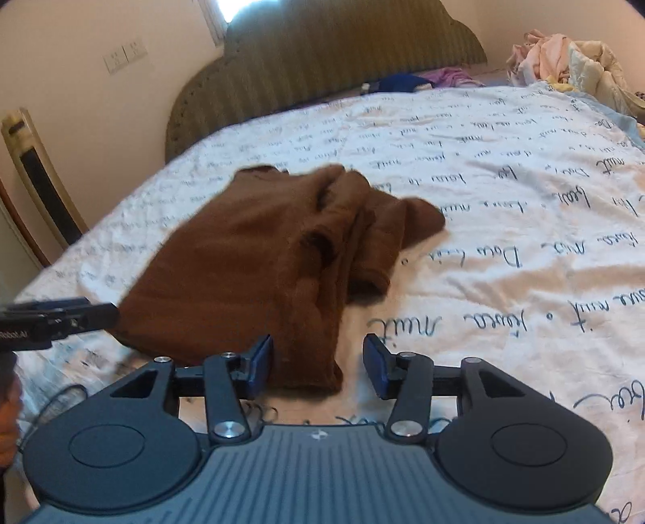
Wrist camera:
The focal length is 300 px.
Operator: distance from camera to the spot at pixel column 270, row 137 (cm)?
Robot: The camera is 59.6 cm from the spot at pixel column 270, row 137.
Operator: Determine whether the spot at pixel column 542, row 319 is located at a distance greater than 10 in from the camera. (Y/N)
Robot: N
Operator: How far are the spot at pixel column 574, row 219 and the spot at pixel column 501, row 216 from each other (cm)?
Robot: Approximately 7.3 cm.
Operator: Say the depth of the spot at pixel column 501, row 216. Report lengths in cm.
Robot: Looks like 22.5 cm.
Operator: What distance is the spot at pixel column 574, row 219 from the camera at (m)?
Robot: The depth is 0.188 m.
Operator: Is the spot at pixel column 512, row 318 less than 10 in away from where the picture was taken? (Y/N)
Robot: Y
